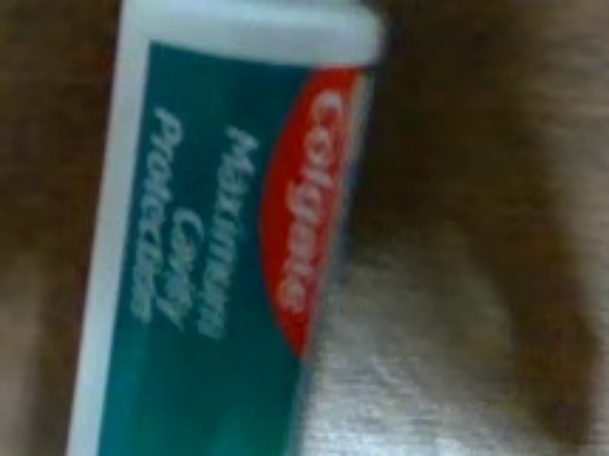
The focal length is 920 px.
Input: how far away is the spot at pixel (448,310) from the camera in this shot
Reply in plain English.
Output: 105mm from the camera.
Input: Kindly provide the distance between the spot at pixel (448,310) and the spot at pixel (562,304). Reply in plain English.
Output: About 12mm.
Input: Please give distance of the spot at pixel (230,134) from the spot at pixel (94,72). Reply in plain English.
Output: My estimate is 24mm.
